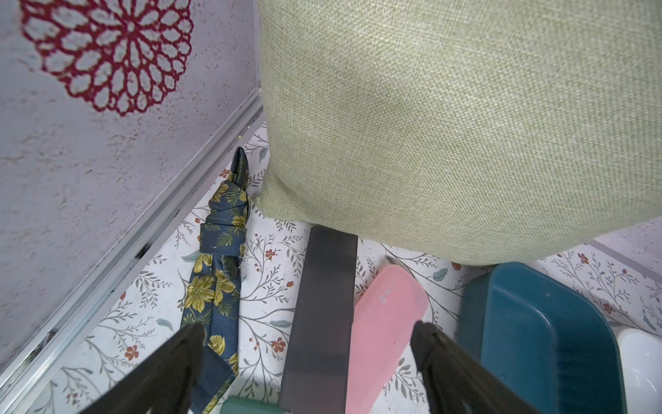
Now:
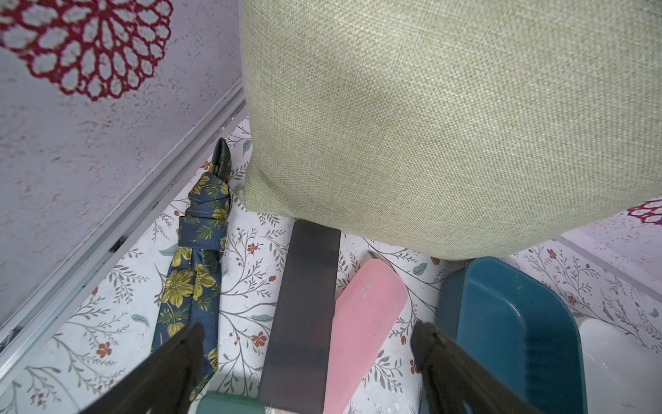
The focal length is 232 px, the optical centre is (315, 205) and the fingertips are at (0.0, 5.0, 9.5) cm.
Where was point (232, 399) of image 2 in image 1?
[253, 404]
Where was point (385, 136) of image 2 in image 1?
[404, 142]
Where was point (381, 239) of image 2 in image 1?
[399, 244]
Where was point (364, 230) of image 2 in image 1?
[382, 236]
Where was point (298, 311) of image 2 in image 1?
[316, 317]
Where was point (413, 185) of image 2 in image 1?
[434, 190]
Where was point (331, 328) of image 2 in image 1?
[350, 335]
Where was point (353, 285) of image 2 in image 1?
[372, 291]
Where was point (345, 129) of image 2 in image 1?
[364, 137]
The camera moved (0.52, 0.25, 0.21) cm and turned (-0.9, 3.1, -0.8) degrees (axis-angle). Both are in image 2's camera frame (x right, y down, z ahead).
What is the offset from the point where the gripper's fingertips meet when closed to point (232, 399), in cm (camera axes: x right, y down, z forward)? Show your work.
Same point in image 1: (253, 404)
Lens distortion: small
Corrected for the turn = (253, 404) rotated by (0.9, -3.1, 0.8) degrees = (237, 400)
Disparity in x = 237 - 232 = 5 px, too small to triangulate
Depth by eye ≈ 23.6 cm
Right of the camera ≈ -8.3 cm
Down from the camera ≈ 18.6 cm
Offset = (right, down, depth) - fingertips = (-8.3, 18.6, 23.6) - (0.0, 5.0, 9.5) = (-8.3, 13.6, 14.1) cm
Would closing now pinch that exact spot? no
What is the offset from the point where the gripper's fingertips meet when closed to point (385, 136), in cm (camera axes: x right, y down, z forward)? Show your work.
Same point in image 1: (404, 142)
Lens distortion: small
Corrected for the turn = (404, 142) rotated by (0.9, -3.1, 0.8) degrees = (391, 140)
Disparity in x = 391 - 385 = 6 px, too small to triangulate
Depth by eye ≈ 16.0 cm
Right of the camera ≈ 4.9 cm
Down from the camera ≈ -4.5 cm
Offset = (right, down, depth) - fingertips = (4.9, -4.5, 16.0) - (0.0, 5.0, 9.5) = (4.9, -9.5, 6.5) cm
Would closing now pinch that exact spot? no
